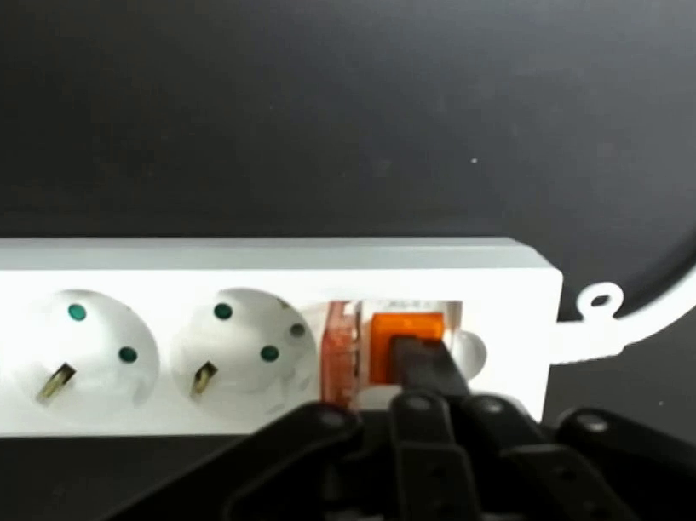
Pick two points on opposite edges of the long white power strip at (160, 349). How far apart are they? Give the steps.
Real size ≈ 5.7 cm
Edge pixels: (160, 240), (160, 434)
Apparent size = 434 - 240 = 194 px
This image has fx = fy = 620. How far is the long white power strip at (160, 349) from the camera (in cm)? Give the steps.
Depth = focal length · real size / apparent size = 620 · 5.7 / 194 = 18.2 cm
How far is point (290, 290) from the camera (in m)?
0.16
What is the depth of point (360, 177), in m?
0.19
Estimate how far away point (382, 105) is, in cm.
18.8
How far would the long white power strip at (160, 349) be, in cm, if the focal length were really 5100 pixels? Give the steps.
Depth = focal length · real size / apparent size = 5100 · 5.7 / 194 = 149.8 cm
